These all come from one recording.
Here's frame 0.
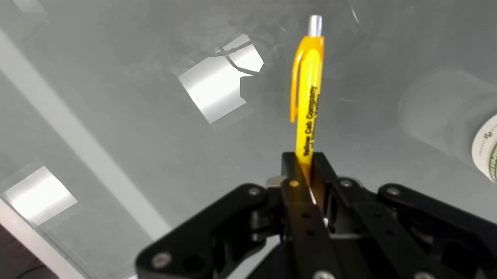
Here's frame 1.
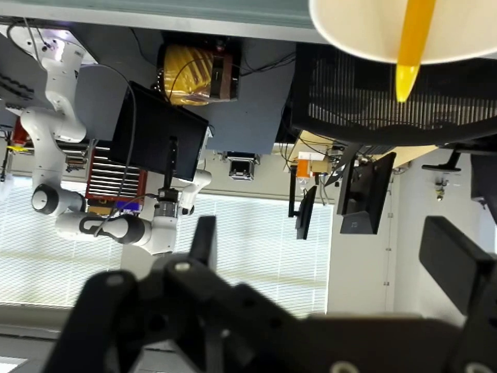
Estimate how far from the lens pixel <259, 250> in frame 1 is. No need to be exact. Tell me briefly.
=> The camera is 557 centimetres from pixel <259, 250> in frame 1.
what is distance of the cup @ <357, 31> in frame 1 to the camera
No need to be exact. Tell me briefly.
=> It's 16 centimetres away.
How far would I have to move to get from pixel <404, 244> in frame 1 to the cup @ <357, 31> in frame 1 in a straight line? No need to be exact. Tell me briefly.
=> Close to 534 centimetres.
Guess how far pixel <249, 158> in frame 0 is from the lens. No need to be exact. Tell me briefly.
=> Pixel <249, 158> in frame 0 sits about 25 centimetres away.
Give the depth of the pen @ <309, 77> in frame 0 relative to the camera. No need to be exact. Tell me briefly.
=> I'd say 14 centimetres.
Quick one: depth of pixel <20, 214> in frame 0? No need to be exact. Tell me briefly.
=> 29 centimetres from the camera.
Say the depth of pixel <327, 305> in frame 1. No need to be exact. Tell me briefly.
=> Roughly 526 centimetres from the viewpoint.
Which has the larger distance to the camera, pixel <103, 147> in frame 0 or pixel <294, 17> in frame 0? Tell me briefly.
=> It's pixel <103, 147> in frame 0.
